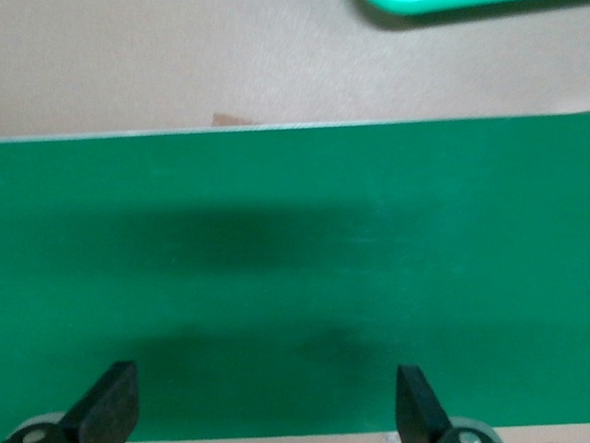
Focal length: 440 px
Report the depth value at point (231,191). 19.4 centimeters
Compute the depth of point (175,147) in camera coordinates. 19.1 centimeters
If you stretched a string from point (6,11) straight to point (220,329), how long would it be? 22.0 centimeters
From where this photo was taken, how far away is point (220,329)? 20.4 centimeters
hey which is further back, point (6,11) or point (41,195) point (6,11)
